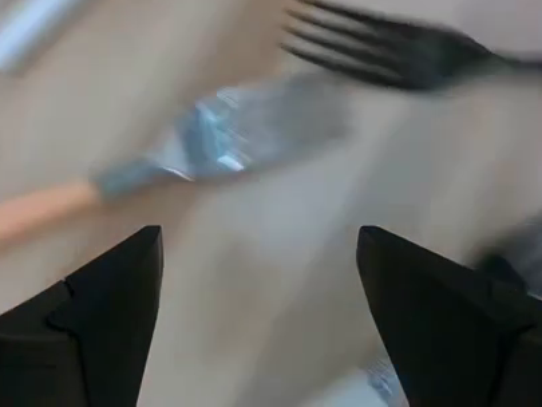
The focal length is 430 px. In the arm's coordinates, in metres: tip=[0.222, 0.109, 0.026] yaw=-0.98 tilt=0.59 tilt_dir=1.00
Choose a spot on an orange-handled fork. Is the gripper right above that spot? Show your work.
Orange-handled fork: pixel (110, 180)
Where the gripper would land: (278, 247)
Error right in the image ≈ -0.060 m
Error up in the image ≈ 0.024 m
Image right, in the arm's axes = (cos(yaw), sin(yaw)) = (cos(-0.98), sin(-0.98)) = (0.557, -0.830)
Image up, in the arm's axes = (-sin(yaw), cos(yaw)) = (0.830, 0.557)
Move = error right × image right + error up × image up = -0.060 × (0.557, -0.830) + 0.024 × (0.830, 0.557) = (-0.014, 0.063) m
Target = tip + move = (0.222, 0.109) + (-0.014, 0.063) = (0.208, 0.172) m
Distance to move = √((-0.014)² + 0.063²) = 0.065 m
Lined up (within 0.02 m)? 0.065 ≥ 0.02, so no
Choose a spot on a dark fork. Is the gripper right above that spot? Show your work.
Dark fork: pixel (418, 52)
Where the gripper would land: (278, 247)
Error right in the image ≈ 0.046 m
Error up in the image ≈ 0.060 m
Image right, in the arm's axes = (cos(yaw), sin(yaw)) = (cos(-0.98), sin(-0.98)) = (0.557, -0.830)
Image up, in the arm's axes = (-sin(yaw), cos(yaw)) = (0.830, 0.557)
Move = error right × image right + error up × image up = 0.046 × (0.557, -0.830) + 0.060 × (0.830, 0.557) = (0.075, -0.005) m
Target = tip + move = (0.222, 0.109) + (0.075, -0.005) = (0.297, 0.104) m
Distance to move = √(0.075² + (-0.005)²) = 0.075 m
Lined up (within 0.02 m)? 0.075 ≥ 0.02, so no
